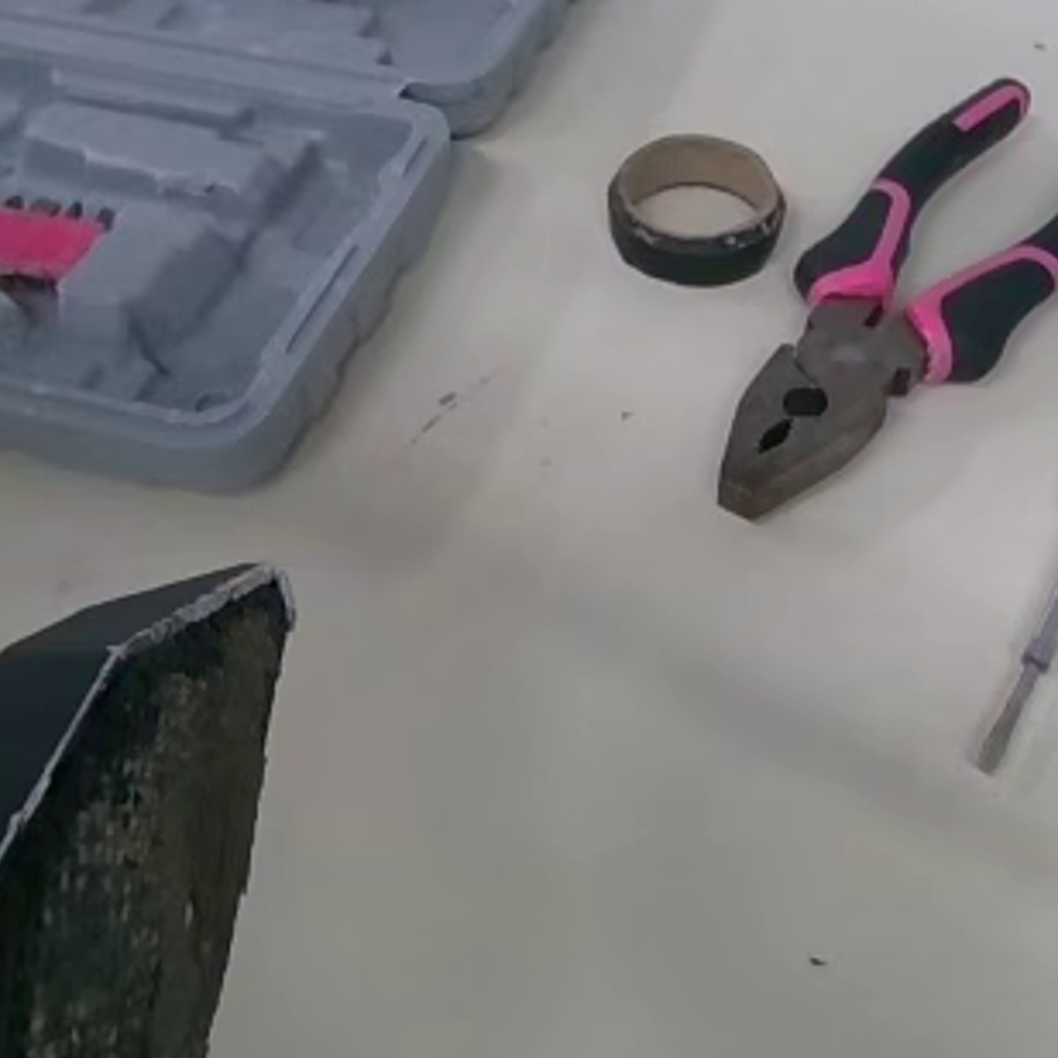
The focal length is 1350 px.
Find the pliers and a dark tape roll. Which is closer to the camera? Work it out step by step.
Pliers: pixel (815, 403), depth ≈ 28.1 cm
Dark tape roll: pixel (678, 163), depth ≈ 33.9 cm
Comparison: 28.1 < 33.9
Closer to the camera: pliers
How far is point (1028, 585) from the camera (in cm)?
25.9
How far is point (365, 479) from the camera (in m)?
0.275
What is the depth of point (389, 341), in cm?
30.0
